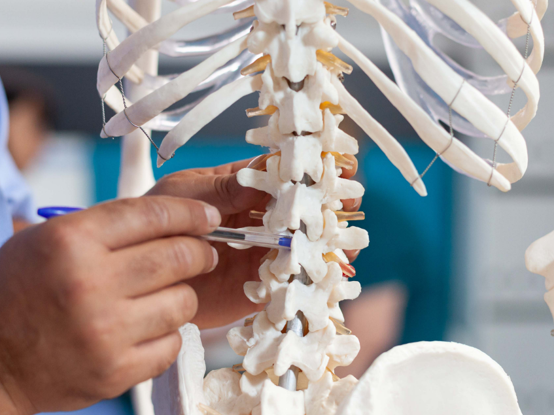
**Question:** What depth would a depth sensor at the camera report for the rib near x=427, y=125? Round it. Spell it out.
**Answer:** Sixteen inches

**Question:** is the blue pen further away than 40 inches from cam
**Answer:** No

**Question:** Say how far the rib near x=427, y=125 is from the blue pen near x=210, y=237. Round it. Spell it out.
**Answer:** Five inches

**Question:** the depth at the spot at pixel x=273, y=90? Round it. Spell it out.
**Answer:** Seventeen inches

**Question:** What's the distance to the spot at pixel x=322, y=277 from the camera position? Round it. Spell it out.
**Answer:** Seventeen inches

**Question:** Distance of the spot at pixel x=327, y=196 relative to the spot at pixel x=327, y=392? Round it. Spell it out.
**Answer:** Four inches

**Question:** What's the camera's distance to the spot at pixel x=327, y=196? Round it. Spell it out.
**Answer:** Seventeen inches

